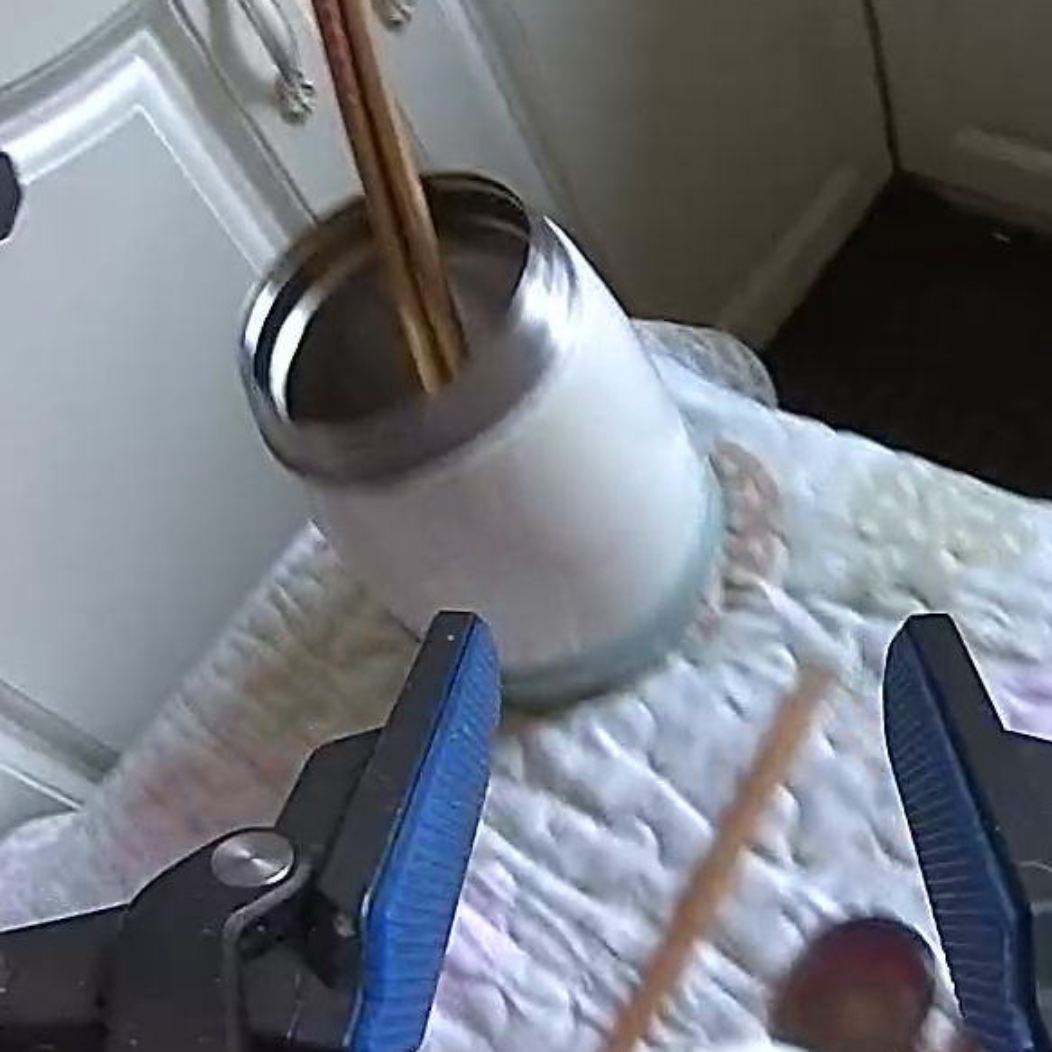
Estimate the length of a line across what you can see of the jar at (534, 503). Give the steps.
Real span ≈ 15.3 cm
Endpoints: (323, 217), (654, 666)
Apparent span = sqrt((654 - 323)^2 + (666 - 217)^2) = 558 px
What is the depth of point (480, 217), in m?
0.273
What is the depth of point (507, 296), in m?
0.269
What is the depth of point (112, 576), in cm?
50.2
